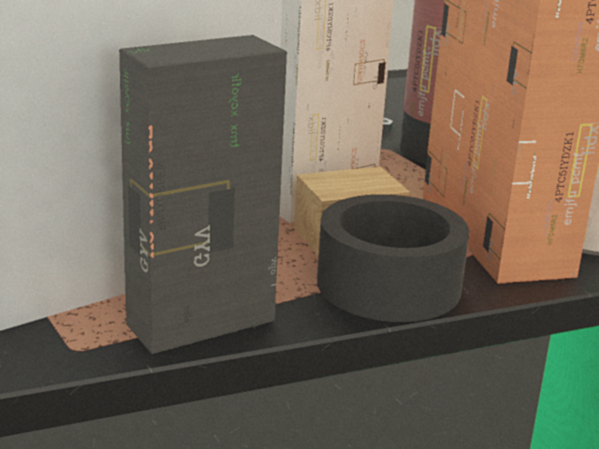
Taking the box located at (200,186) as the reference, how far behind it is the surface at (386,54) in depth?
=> 20.4 centimeters
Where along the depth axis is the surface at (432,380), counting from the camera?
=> 187.3 centimeters
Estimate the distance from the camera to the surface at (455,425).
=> 174.9 centimeters
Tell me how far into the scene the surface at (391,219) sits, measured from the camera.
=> 72.7 centimeters
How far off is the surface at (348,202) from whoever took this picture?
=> 71.5 centimeters
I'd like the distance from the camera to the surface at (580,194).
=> 70.1 centimeters
